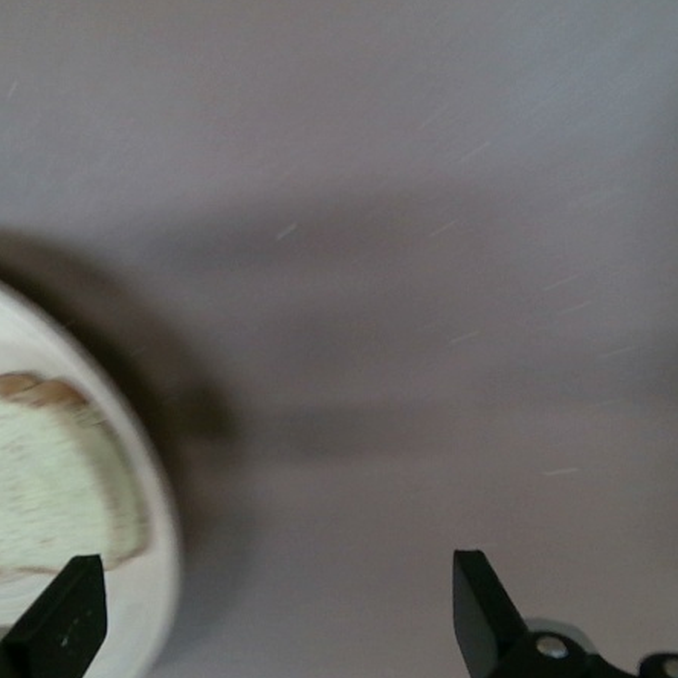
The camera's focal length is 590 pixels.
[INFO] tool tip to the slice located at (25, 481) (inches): 8.0
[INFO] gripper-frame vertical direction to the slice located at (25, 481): down
